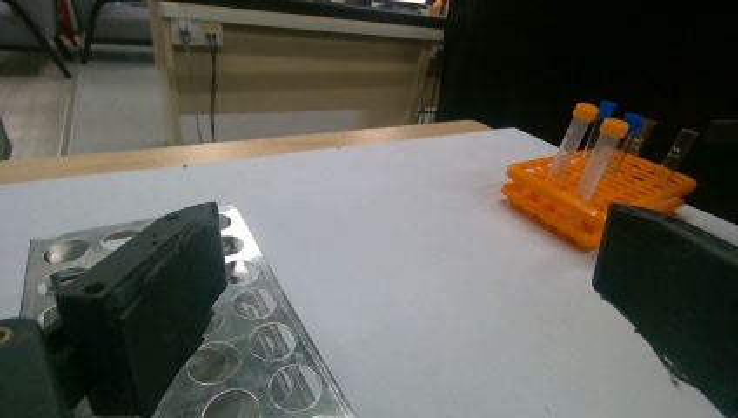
From where the camera is, is the spot at pixel (x=552, y=176) the more distant one compared to the spot at pixel (x=634, y=384)?
[A] Yes
[B] No
A
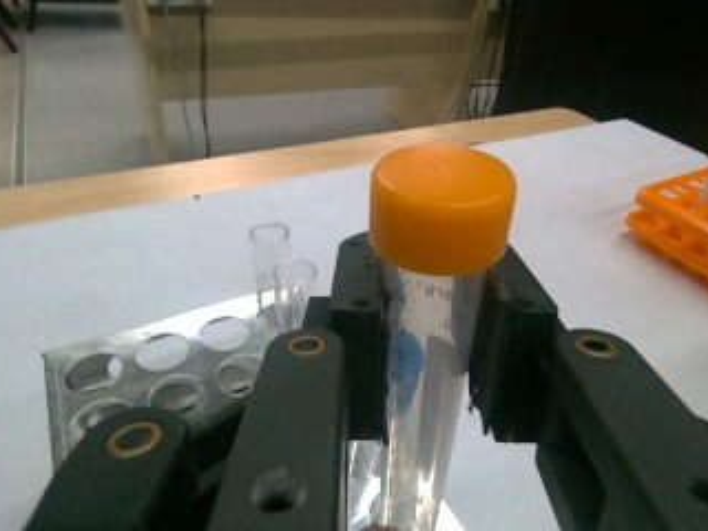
From where the camera is, is the spot at pixel (x=430, y=324) the more distant one compared to the spot at pixel (x=51, y=421)?
[A] Yes
[B] No
B
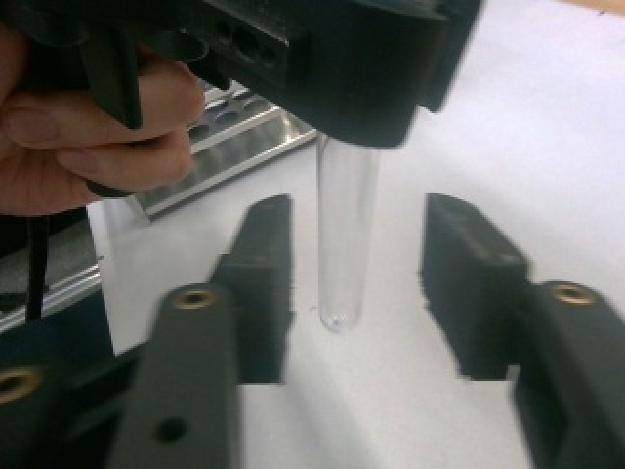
From where the camera is, is the spot at pixel (x=479, y=264) the more distant one compared to the spot at pixel (x=323, y=450)?
[A] Yes
[B] No
B
